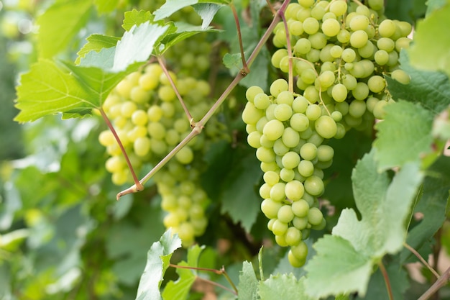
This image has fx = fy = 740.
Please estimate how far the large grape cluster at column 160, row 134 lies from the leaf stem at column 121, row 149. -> 16.8 cm
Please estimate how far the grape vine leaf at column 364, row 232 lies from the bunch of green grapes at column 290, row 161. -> 9.7 cm
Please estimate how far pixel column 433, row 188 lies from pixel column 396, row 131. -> 23.6 cm
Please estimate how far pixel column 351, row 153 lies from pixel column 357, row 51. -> 20.6 cm
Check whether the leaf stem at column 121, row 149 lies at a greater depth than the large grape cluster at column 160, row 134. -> No
